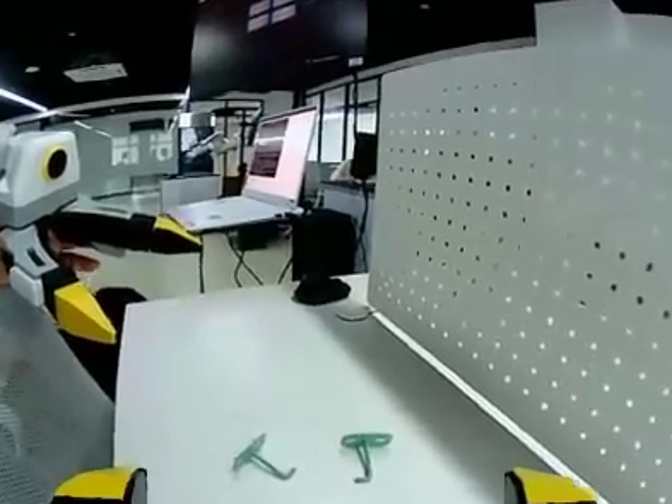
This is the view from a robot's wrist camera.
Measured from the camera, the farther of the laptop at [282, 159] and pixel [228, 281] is pixel [228, 281].
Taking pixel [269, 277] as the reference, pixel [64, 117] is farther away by 1.46 meters.
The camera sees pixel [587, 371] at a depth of 0.24 meters.
